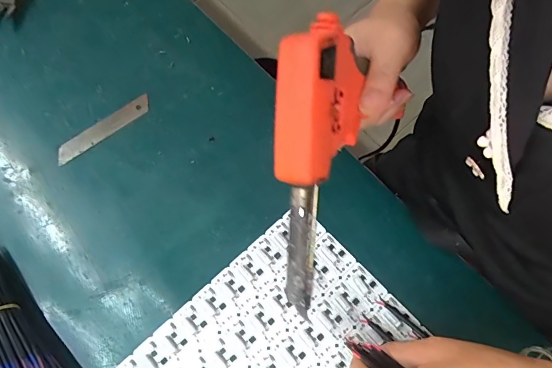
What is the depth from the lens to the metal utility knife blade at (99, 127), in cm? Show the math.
Edge pixels: (58, 158), (148, 101)
True size across the view ≈ 9.6 cm
Apparent size = sqrt((148 - 58)^2 + (158 - 101)^2) = 107 px
Focal length ≈ 390 px
Distance = focal length * true size / apparent size = 390 * 9.6 / 107 = 35.0 cm
